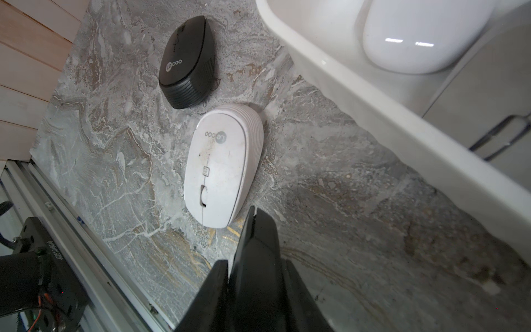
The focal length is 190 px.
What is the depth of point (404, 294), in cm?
10.7
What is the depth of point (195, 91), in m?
0.18
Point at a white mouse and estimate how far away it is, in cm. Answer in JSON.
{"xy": [227, 140], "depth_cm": 13.8}
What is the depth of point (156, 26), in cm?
25.6
